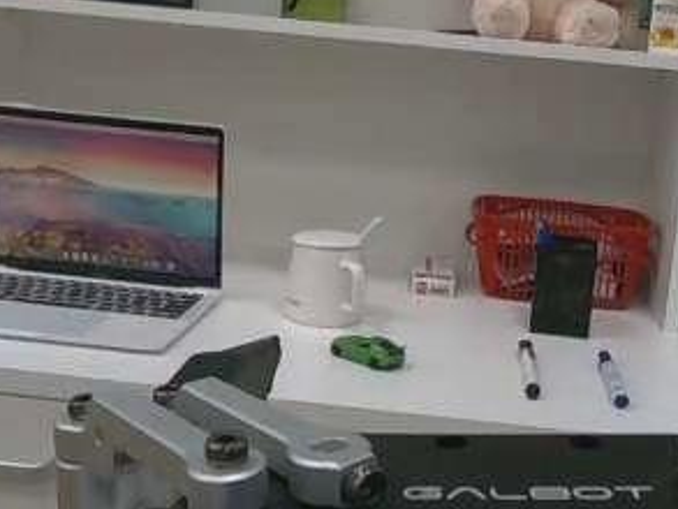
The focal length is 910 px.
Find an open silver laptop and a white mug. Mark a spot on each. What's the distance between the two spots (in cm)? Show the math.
Open silver laptop: at (91, 223), depth ≈ 107.9 cm
White mug: at (325, 278), depth ≈ 102.3 cm
Difference in the image plane ≈ 29.3 cm
Depth difference = 107.9 − 102.3 = 5.6 cm
Straight-line distance = √(difference in the image plane² + depth difference²) = √(29.3² + 5.6²) = 29.8 cm
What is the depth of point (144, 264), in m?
1.088
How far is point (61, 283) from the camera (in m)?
1.058
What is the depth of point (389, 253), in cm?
138.2
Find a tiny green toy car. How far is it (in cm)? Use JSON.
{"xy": [369, 350], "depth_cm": 91.6}
